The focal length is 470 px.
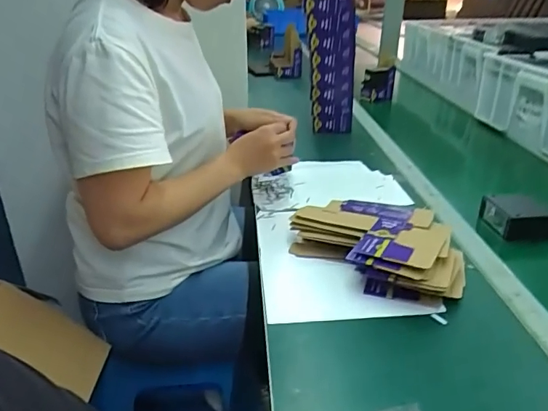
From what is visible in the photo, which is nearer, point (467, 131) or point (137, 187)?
point (137, 187)

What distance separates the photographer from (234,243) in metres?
0.913

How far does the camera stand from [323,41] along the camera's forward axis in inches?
42.30

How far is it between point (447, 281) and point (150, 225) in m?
0.388

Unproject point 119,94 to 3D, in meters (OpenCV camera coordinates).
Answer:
(-0.185, -0.133, 0.569)

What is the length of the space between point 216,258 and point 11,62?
1.934ft

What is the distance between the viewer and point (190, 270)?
0.796 m

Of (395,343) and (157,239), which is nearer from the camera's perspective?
(395,343)

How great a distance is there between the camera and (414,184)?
0.917m

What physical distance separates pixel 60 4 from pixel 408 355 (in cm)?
70.0

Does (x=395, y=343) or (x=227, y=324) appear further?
(x=227, y=324)

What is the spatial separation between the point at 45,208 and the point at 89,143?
79.3 cm

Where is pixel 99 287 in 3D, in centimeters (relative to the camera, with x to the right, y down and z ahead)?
(-28.2, 13.2, 76.5)

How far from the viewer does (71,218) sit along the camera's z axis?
775 millimetres

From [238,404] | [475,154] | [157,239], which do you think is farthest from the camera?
[475,154]

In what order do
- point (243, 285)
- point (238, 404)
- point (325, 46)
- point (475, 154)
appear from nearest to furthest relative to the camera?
1. point (243, 285)
2. point (238, 404)
3. point (325, 46)
4. point (475, 154)

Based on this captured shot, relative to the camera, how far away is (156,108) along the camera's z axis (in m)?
0.617

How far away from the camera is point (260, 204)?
0.837 metres

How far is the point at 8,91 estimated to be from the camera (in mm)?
1017

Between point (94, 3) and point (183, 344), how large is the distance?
543 mm

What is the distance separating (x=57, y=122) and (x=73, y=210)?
16.8 centimetres

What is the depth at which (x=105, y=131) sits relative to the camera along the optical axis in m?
0.567

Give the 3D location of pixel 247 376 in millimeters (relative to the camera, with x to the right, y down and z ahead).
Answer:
(-55, 355, 983)
